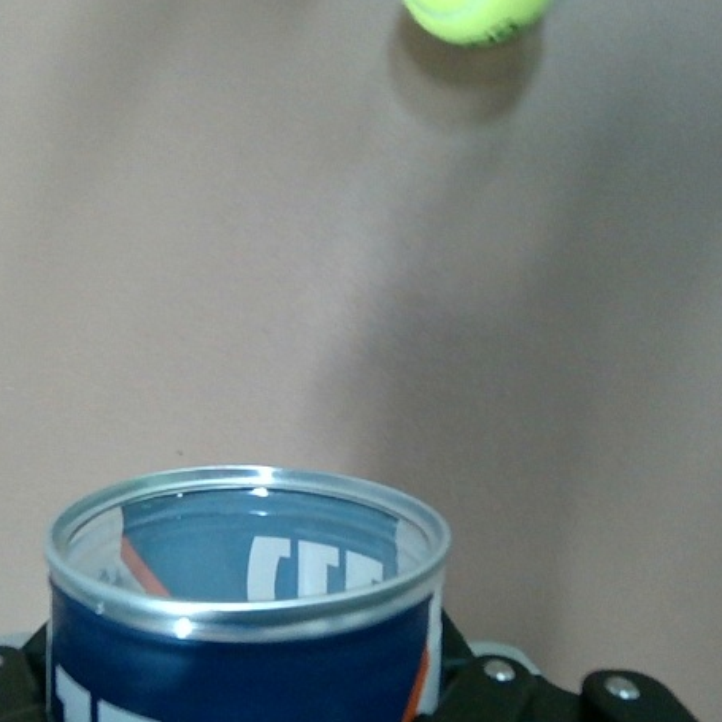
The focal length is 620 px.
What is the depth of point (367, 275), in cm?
27.7
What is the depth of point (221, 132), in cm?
29.6
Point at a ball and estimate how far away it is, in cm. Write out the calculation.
Pixel: (460, 30)
Opposite edges: (418, 22), (537, 22)
Apparent size = 537 - 418 = 119 px
Actual size ≈ 4.8 cm
Distance = focal length · actual size / apparent size = 620 · 4.8 / 119 = 25.0 cm
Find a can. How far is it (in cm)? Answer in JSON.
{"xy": [246, 613], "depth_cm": 8.3}
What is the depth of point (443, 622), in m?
0.129
